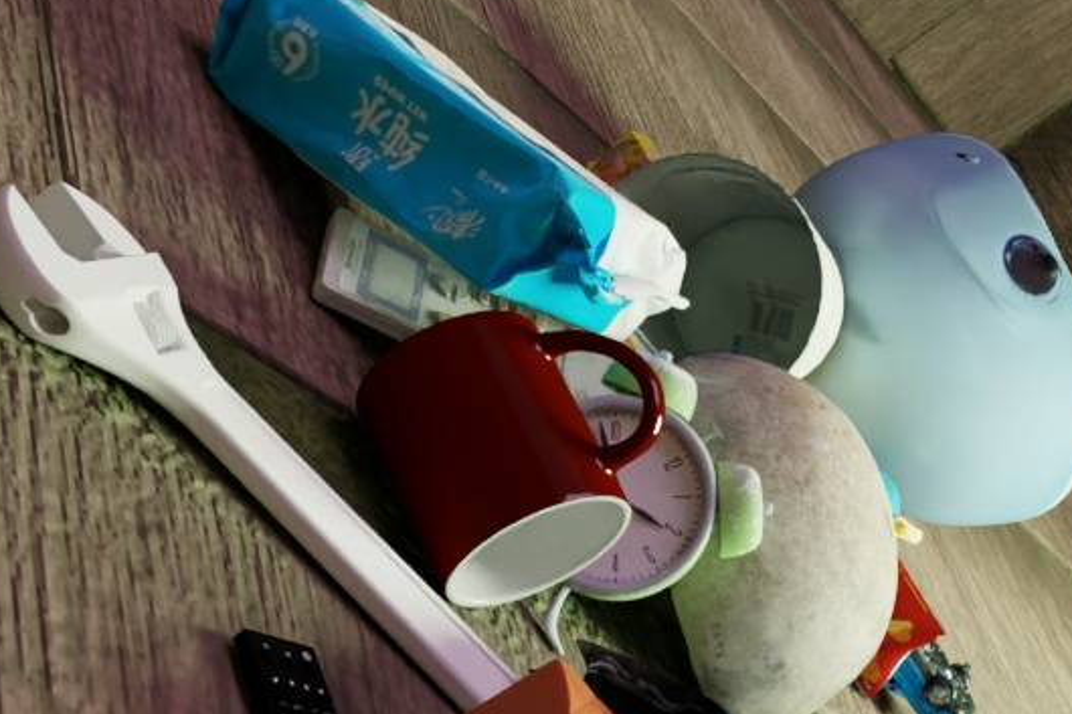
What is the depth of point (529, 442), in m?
0.636
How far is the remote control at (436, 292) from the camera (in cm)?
75.8
